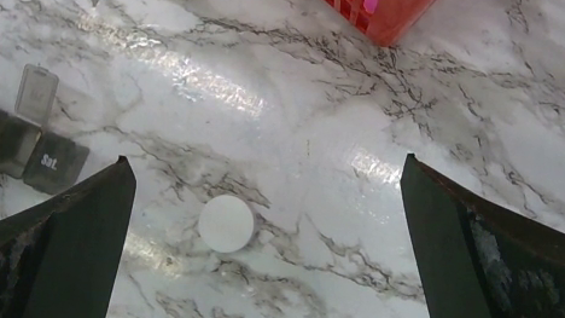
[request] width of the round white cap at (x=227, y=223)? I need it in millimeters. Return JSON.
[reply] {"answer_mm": 38}
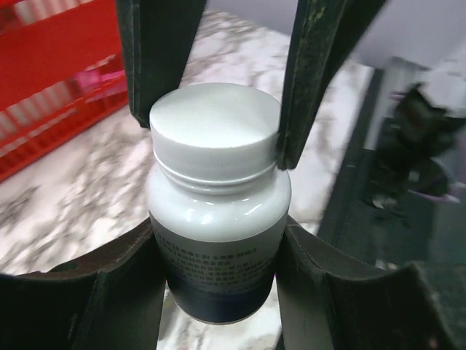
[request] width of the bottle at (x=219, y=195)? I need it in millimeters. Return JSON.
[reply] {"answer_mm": 45}
